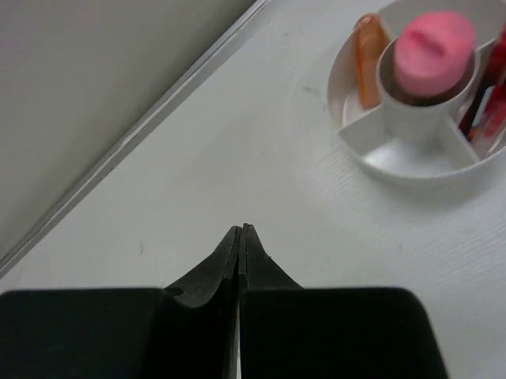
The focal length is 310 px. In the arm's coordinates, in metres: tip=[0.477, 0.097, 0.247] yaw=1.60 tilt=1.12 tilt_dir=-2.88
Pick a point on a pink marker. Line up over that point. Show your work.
Pink marker: pixel (435, 45)
Going straight down, the gripper lands at: (335, 242)
Error right in the image ≈ 0.096 m
Error up in the image ≈ 0.103 m
Image right, in the arm's axes = (cos(yaw), sin(yaw)) = (cos(1.60), sin(1.60)) = (-0.029, 1.000)
Image up, in the arm's axes = (-sin(yaw), cos(yaw)) = (-1.000, -0.029)
Move = error right · image right + error up · image up = 0.096 · (-0.029, 1.000) + 0.103 · (-1.000, -0.029) = (-0.106, 0.093) m
Goal = tip + move = (0.477, 0.097) + (-0.106, 0.093) = (0.371, 0.190) m
Distance to move = √((-0.106)² + 0.093²) = 0.141 m
Already lined up (within 0.02 m)? 0.141 ≥ 0.02, so no
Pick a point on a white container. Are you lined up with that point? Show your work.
White container: pixel (405, 144)
Going straight down, the gripper lands at: (335, 242)
Error right in the image ≈ 0.079 m
Error up in the image ≈ 0.093 m
Image right, in the arm's axes = (cos(yaw), sin(yaw)) = (cos(1.60), sin(1.60)) = (-0.029, 1.000)
Image up, in the arm's axes = (-sin(yaw), cos(yaw)) = (-1.000, -0.029)
Move = error right · image right + error up · image up = 0.079 · (-0.029, 1.000) + 0.093 · (-1.000, -0.029) = (-0.095, 0.076) m
Goal = tip + move = (0.477, 0.097) + (-0.095, 0.076) = (0.382, 0.173) m
Distance to move = √((-0.095)² + 0.076²) = 0.122 m
Lined up (within 0.02 m)? 0.122 ≥ 0.02, so no
